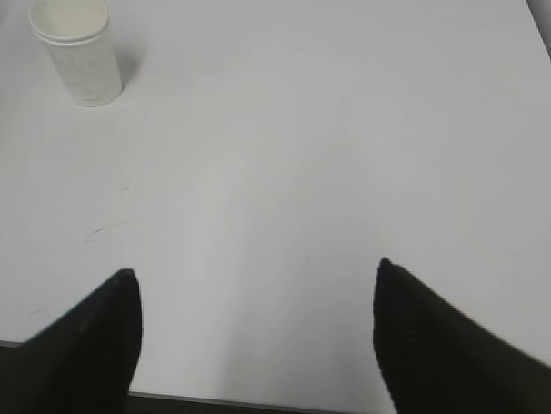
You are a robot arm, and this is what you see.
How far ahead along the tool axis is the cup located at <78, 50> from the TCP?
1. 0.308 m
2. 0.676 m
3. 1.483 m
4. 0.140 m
1
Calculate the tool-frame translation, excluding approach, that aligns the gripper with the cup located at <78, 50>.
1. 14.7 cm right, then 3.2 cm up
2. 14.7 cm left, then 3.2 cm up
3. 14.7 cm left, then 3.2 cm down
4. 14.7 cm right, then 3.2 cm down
2
